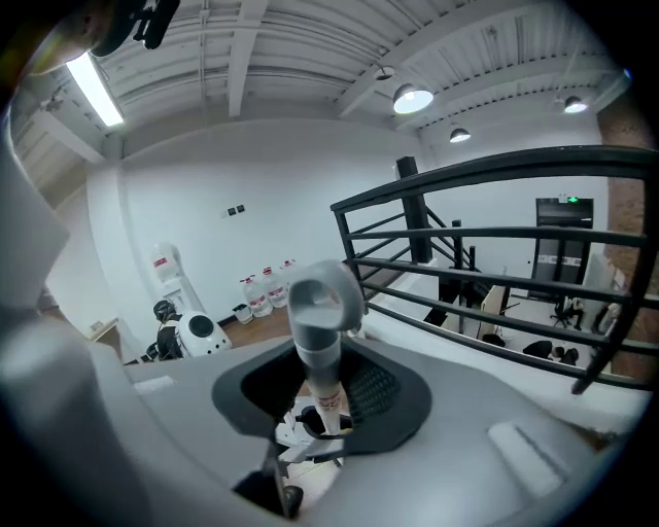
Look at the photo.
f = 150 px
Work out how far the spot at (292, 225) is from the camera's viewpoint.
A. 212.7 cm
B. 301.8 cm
A. 212.7 cm
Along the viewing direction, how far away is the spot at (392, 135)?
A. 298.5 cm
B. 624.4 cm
A. 298.5 cm
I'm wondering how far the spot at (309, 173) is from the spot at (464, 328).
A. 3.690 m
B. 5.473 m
A. 3.690 m
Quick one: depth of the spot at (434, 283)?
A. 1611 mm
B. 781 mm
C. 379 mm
A. 1611 mm
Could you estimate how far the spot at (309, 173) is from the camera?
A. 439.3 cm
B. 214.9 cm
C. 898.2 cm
B. 214.9 cm
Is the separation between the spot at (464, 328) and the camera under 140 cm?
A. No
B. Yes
A. No
